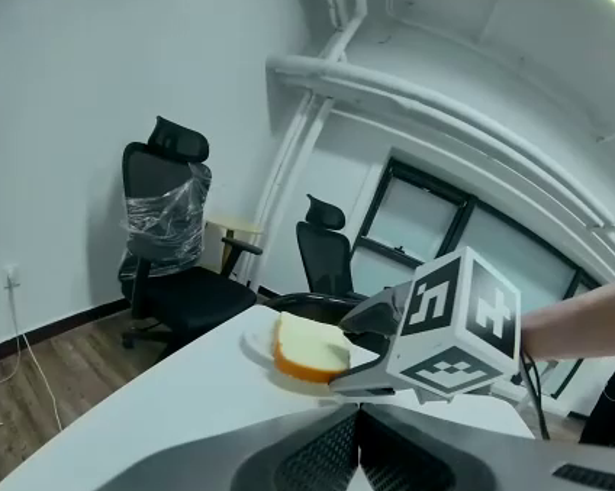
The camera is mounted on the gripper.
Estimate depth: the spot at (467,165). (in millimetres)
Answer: I'd estimate 1646 mm.
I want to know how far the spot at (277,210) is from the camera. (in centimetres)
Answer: It's about 197.9 cm away.
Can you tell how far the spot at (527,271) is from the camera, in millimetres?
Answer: Depth: 1644 mm.
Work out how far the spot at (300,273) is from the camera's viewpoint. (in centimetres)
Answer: It's 222.0 cm away.
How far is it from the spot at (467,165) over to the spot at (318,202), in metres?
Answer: I'd say 1.454 m.
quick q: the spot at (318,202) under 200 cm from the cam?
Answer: Yes
